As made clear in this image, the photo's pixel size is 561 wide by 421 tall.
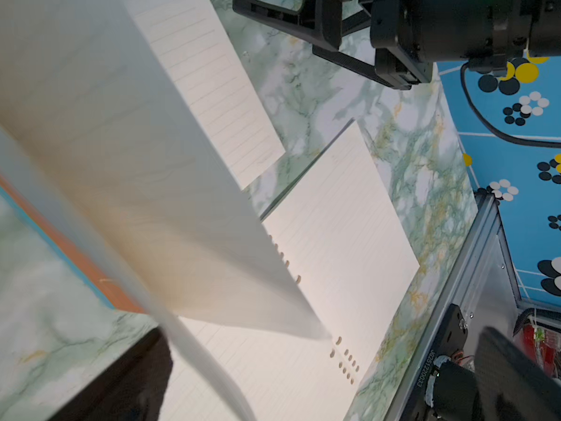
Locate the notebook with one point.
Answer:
(43, 118)

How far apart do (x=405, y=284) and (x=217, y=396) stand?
254 mm

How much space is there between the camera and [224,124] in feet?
0.749

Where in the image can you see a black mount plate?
[450, 340]

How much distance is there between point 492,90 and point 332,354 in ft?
1.381

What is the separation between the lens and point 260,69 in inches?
9.50

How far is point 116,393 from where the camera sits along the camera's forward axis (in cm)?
8.4

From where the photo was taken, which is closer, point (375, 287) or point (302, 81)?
point (302, 81)

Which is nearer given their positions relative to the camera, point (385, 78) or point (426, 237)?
point (385, 78)

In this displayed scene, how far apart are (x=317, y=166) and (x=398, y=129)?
0.146m

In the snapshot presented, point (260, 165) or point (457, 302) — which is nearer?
point (260, 165)

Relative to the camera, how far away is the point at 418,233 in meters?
0.414

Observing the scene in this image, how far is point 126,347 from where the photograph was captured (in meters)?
0.211

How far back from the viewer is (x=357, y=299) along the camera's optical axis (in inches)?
13.43

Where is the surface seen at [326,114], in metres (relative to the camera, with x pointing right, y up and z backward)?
(0.044, 0.087, -0.291)

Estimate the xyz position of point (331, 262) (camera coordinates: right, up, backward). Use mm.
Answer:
(51, -45, -311)

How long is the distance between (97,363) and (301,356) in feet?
0.523

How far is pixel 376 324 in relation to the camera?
366 mm

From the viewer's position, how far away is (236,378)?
260 millimetres
